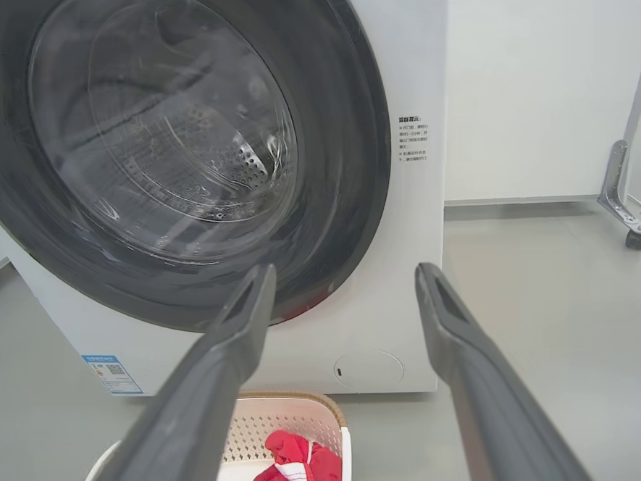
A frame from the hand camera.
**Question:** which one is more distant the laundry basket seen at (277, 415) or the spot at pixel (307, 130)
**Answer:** laundry basket seen at (277, 415)

